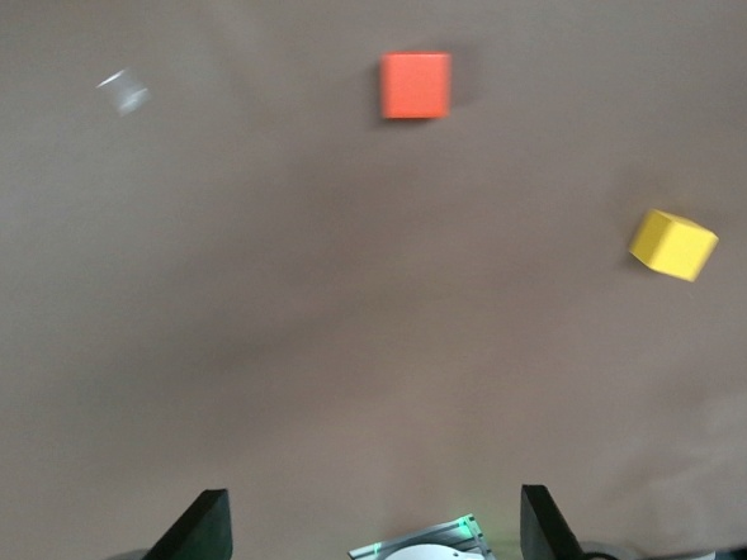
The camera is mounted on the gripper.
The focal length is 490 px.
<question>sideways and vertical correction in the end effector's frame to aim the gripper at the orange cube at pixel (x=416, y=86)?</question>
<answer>right by 15 mm / up by 225 mm</answer>
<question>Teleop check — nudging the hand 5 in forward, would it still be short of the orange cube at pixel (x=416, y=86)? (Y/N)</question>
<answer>Y</answer>
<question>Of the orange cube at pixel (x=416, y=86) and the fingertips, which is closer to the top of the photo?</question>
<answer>the orange cube at pixel (x=416, y=86)</answer>
